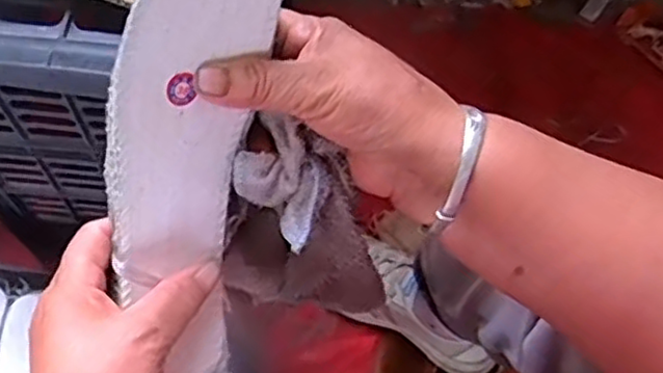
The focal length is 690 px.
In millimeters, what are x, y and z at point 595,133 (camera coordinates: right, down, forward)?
(349, -73, 979)

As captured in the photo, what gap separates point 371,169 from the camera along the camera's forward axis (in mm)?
334

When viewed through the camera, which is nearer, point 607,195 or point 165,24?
point 165,24

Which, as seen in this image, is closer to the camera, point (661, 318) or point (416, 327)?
point (661, 318)

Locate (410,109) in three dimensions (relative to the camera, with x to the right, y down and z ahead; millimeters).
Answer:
(34, -34, 312)

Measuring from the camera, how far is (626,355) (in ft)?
1.11

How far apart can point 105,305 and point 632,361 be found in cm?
23.8

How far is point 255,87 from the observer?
30.4 centimetres

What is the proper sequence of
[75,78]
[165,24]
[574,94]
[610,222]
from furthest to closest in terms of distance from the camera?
1. [574,94]
2. [75,78]
3. [610,222]
4. [165,24]

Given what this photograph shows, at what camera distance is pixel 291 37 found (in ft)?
1.10

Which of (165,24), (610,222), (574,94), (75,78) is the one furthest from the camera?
(574,94)

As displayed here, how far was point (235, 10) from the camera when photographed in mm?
297

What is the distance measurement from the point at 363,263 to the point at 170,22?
161mm

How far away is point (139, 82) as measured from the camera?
11.40 inches

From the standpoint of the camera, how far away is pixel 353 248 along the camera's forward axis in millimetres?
364

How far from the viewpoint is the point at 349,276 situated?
1.231 ft

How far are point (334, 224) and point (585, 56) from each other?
0.77m

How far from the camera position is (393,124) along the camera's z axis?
31.1 centimetres

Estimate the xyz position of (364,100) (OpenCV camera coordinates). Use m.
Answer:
(0.014, -0.038, 0.309)

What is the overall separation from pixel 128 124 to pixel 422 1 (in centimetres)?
82.8

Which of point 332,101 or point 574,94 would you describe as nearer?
point 332,101

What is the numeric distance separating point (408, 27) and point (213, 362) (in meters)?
0.80

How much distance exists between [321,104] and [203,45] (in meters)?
0.06
